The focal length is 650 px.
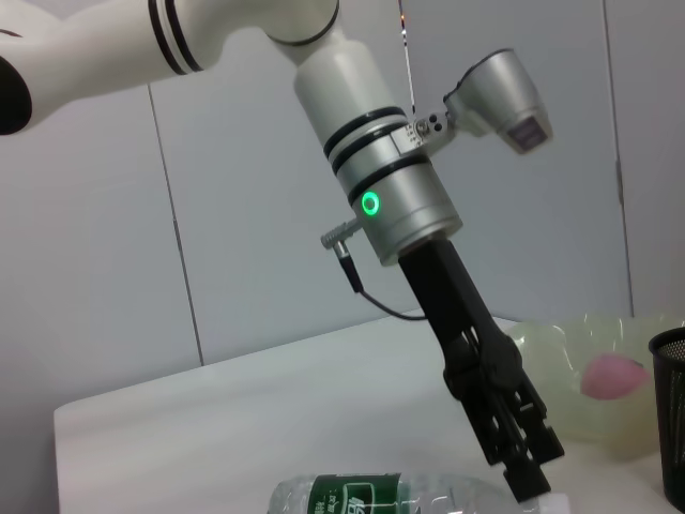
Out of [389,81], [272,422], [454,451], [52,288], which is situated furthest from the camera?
[389,81]

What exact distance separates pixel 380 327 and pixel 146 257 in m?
0.366

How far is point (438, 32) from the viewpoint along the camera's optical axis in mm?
938

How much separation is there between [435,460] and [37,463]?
24.60 inches

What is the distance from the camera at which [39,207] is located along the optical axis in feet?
2.893

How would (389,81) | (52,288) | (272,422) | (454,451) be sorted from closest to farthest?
1. (454,451)
2. (272,422)
3. (52,288)
4. (389,81)

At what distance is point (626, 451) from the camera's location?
503 millimetres

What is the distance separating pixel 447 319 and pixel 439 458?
20.5 cm

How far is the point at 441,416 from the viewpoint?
25.21 inches

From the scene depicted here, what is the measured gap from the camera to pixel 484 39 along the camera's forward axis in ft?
2.793

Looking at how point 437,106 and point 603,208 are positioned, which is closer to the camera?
point 603,208

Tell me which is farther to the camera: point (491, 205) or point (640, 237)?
point (491, 205)

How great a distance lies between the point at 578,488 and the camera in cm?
45.8

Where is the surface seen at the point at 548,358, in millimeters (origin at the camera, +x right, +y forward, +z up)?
(201, 658, -101)

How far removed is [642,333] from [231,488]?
1.356ft

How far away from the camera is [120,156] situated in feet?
2.981

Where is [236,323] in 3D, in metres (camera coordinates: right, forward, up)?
(-0.171, 0.981, -0.099)

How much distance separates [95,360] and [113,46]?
597mm

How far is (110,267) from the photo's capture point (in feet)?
3.017

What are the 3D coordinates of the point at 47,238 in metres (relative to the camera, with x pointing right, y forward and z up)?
(-0.410, 0.889, 0.028)

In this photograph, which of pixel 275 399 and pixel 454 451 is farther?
pixel 275 399

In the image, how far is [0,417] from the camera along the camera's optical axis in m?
0.885

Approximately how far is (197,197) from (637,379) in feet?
2.111
